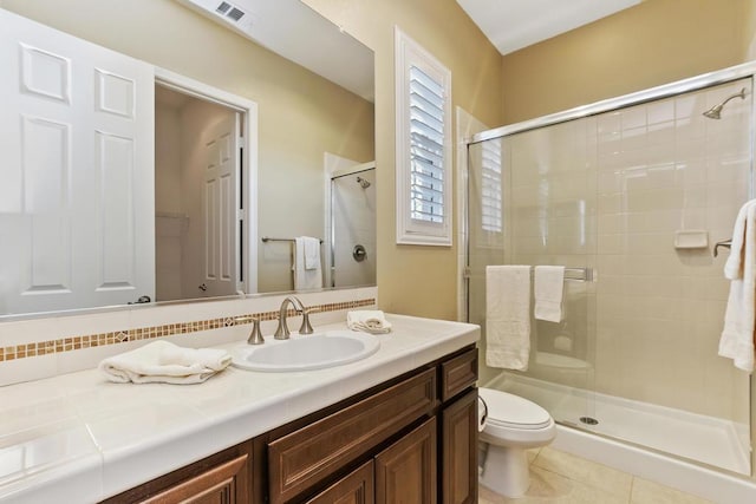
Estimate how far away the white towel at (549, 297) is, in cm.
209.0
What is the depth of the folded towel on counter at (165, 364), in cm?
77.5
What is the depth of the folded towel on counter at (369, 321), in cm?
131.6
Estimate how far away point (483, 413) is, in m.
1.574
